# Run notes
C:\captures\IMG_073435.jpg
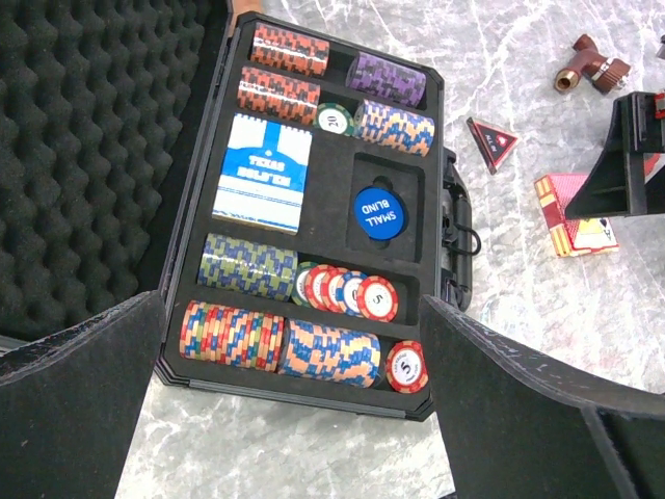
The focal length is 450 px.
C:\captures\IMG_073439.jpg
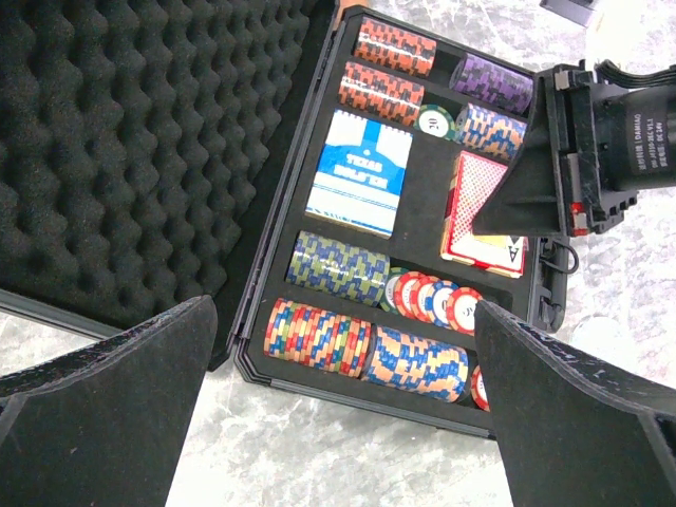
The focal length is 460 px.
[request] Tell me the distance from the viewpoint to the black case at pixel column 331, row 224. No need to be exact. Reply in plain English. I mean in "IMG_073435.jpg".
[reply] The scene depth at the black case at pixel column 331, row 224 is 359 mm.
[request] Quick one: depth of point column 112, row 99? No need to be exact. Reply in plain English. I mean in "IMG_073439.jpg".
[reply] From where the picture was taken, point column 112, row 99 is about 235 mm away.
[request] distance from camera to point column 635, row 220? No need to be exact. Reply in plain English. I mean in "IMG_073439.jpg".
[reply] The scene depth at point column 635, row 220 is 460 mm.
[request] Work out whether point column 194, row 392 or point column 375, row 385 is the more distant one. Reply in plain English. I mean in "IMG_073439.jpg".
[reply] Of point column 194, row 392 and point column 375, row 385, the more distant from the viewpoint is point column 375, row 385.
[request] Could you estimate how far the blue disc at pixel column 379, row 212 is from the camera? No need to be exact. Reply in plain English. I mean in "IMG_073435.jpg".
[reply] Seen from the camera, the blue disc at pixel column 379, row 212 lies at a depth of 398 mm.
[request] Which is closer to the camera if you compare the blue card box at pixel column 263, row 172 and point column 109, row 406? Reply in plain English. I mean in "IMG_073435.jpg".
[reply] Checking the blue card box at pixel column 263, row 172 against point column 109, row 406, the one with less depth is point column 109, row 406.
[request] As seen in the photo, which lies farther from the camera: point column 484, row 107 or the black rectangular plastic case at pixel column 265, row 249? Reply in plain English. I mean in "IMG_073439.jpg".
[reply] Seen from the camera, of point column 484, row 107 and the black rectangular plastic case at pixel column 265, row 249 the further one is point column 484, row 107.
